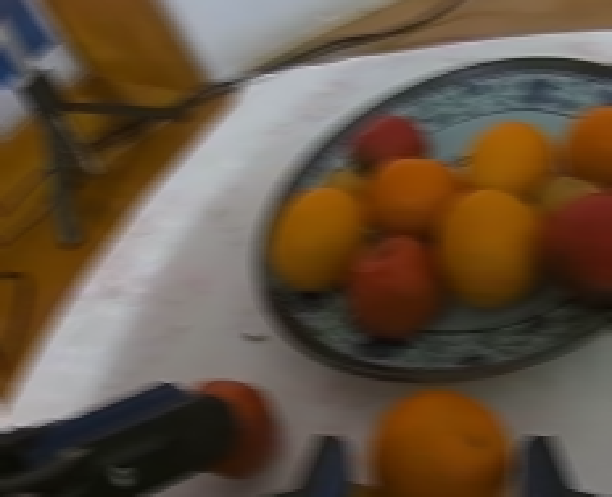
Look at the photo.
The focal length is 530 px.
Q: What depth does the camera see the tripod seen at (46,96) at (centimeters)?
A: approximately 42.1 centimetres
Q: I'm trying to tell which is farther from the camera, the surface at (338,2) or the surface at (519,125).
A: the surface at (338,2)
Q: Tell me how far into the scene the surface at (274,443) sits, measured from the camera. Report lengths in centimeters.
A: approximately 16.1 centimetres
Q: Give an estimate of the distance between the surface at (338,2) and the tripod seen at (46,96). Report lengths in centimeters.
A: approximately 27.7 centimetres
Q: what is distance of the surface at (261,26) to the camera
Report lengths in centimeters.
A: approximately 47.9 centimetres
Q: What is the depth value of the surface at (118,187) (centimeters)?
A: approximately 45.4 centimetres
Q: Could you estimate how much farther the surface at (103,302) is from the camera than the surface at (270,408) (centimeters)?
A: approximately 13.9 centimetres
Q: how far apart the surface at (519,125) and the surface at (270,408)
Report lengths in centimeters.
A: approximately 12.6 centimetres
